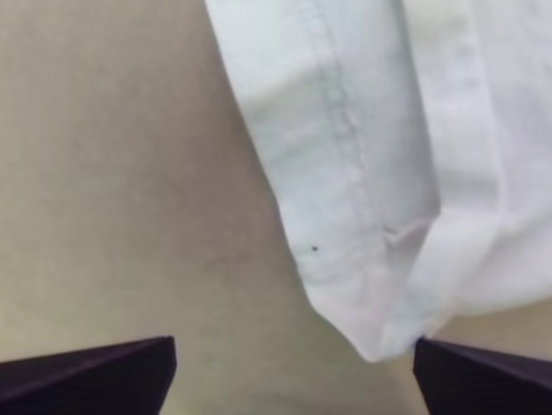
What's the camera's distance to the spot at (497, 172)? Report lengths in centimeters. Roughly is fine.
It's about 11 centimeters away.
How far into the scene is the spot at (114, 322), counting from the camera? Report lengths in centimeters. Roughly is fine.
I'd say 16 centimeters.
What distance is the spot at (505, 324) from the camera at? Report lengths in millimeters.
Roughly 144 millimeters.
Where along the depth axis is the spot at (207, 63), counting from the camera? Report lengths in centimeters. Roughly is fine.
Depth: 12 centimeters.
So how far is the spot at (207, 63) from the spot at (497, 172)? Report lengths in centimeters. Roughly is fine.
Straight line: 9 centimeters.
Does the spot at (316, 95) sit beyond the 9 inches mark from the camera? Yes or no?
No
